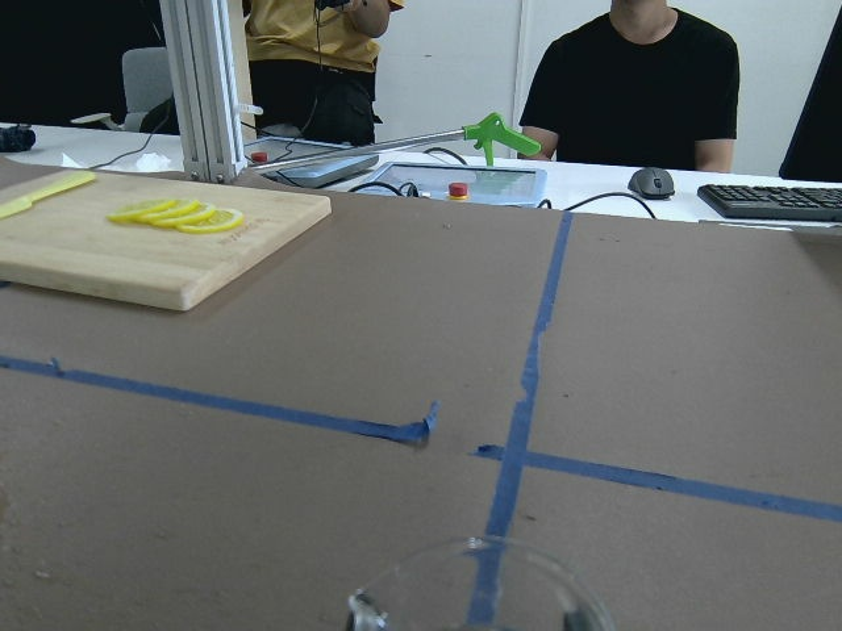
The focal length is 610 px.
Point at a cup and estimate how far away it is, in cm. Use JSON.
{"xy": [475, 584], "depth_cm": 21.4}
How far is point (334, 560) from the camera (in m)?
0.236
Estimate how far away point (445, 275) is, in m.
0.486
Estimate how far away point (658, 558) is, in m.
0.239
